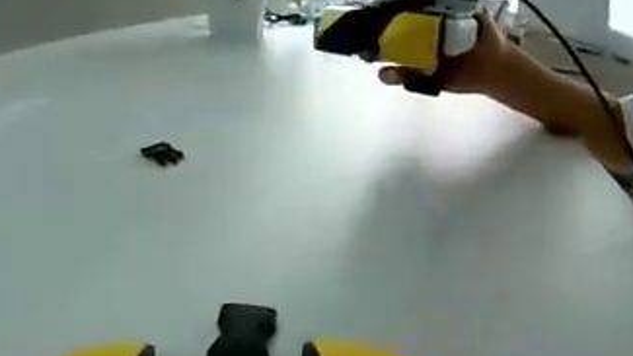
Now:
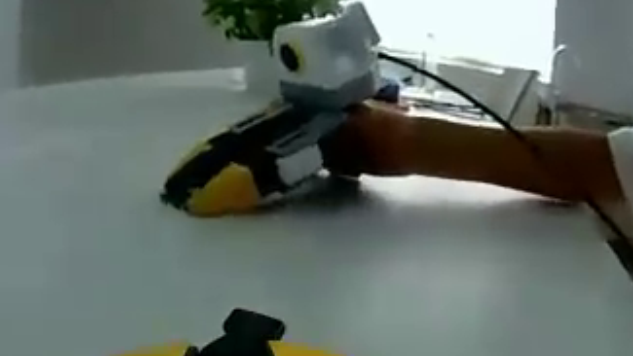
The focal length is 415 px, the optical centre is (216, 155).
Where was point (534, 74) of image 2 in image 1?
[504, 4]
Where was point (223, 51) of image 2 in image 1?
[181, 0]
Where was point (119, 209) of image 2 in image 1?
[103, 174]
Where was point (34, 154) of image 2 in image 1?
[3, 127]
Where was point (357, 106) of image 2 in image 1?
moved
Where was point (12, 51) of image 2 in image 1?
out of view
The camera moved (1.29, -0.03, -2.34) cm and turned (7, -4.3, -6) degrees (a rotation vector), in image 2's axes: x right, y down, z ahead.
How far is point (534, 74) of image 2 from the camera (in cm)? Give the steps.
Match in image 1: (504, 4)
Lens distortion: too large to triangulate
Estimated depth ~ 78.5 cm
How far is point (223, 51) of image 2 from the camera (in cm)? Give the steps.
Match in image 1: (181, 0)
Lens distortion: too large to triangulate
Estimated depth ~ 256.9 cm
